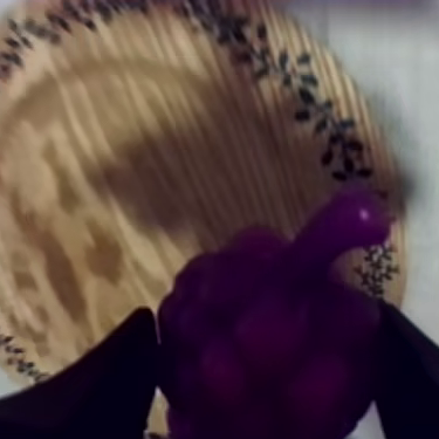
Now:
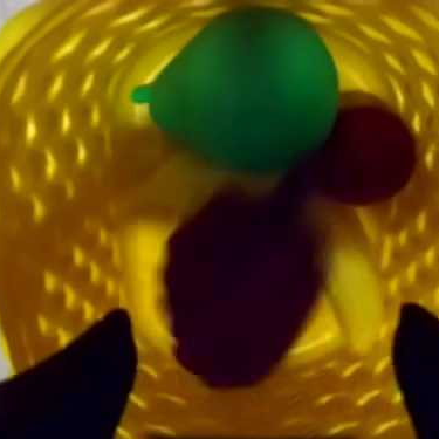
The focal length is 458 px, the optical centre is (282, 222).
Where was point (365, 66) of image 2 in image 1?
out of view
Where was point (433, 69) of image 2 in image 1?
out of view
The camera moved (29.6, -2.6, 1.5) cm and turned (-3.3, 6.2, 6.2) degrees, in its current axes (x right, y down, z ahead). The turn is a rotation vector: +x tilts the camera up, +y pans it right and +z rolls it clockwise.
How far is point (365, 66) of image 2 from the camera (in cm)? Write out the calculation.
Same point in image 1: out of view, so can't triangulate
Estimated depth ≈ 19.0 cm
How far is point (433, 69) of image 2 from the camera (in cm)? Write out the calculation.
Same point in image 1: out of view, so can't triangulate
Estimated depth ≈ 16.1 cm
